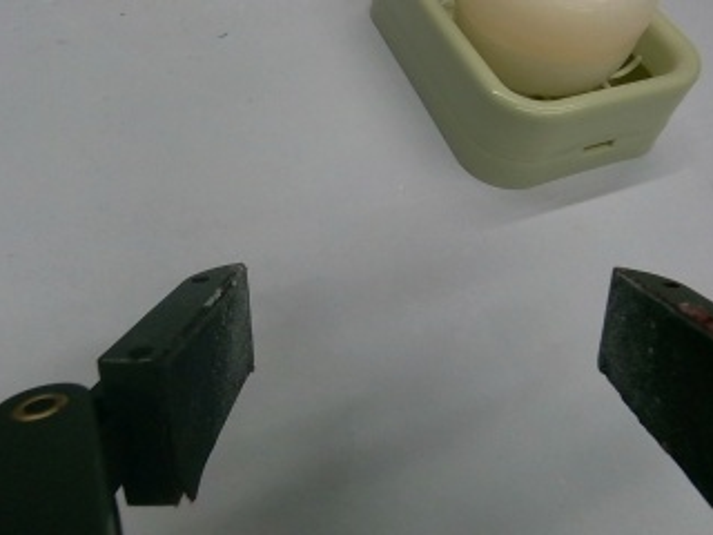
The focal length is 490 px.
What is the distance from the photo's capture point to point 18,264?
0.148 meters

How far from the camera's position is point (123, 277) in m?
0.147

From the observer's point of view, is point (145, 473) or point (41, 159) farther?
point (41, 159)

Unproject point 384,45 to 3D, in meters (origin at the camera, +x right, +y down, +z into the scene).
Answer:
(0.012, -0.095, 0.205)

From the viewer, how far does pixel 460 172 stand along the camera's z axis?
173 millimetres

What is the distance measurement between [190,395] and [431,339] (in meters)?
0.083

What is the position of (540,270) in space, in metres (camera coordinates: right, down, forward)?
(0.060, 0.001, 0.154)

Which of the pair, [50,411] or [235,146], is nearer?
[50,411]

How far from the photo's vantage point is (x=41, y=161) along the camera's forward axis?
0.549ft

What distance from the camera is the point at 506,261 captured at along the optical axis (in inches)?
6.11

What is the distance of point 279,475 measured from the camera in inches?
4.79

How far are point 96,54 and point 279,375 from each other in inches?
5.97

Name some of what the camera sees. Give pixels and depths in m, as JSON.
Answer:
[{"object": "egg", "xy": [555, 36], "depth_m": 0.148}]

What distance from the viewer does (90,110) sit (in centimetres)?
18.0

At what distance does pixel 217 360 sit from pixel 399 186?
0.344 feet

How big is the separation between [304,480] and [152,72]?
16.1 cm

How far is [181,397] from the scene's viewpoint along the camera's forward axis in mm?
70

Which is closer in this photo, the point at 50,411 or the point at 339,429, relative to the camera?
the point at 50,411
